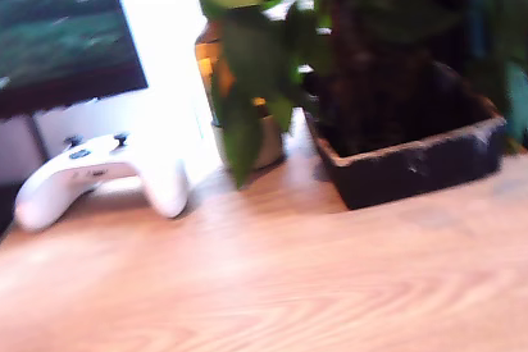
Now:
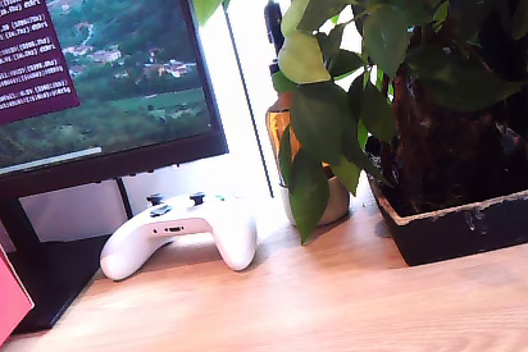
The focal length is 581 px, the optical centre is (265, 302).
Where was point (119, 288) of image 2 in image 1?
[38, 240]
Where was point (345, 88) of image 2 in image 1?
[280, 17]
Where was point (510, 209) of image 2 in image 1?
[451, 149]
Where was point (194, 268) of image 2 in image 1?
[120, 216]
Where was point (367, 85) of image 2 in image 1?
[303, 13]
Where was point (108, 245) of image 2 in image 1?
[22, 192]
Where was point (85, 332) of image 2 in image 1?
[1, 288]
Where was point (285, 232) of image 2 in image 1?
[218, 176]
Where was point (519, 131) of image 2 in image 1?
[456, 67]
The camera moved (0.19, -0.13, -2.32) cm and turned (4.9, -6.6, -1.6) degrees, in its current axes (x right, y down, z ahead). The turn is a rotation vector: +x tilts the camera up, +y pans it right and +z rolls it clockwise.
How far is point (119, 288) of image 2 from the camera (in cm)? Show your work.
Match in image 1: (38, 240)
Lens distortion: small
Corrected for the turn = (38, 240) rotated by (-4.9, 6.6, 1.6) degrees = (114, 286)
Disparity in x = 114 − 119 = -5 px, too small to triangulate
Depth ≈ 54.8 cm
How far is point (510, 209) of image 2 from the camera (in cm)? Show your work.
Match in image 1: (451, 149)
Lens distortion: small
Corrected for the turn = (451, 149) rotated by (-4.9, 6.6, 1.6) degrees = (527, 202)
Disparity in x = 527 − 510 = 17 px
Pixels from centre = 527 − 265 = 262 px
Depth = (focal length × move right − pixels from centre × move ahead) ÷ disparity = (581 × 0.19 − 262 × (-2.32)) ÷ 17 = (110.39 − (-607.84)) ÷ 17 = 718.23 ÷ 17 = 42.2 cm
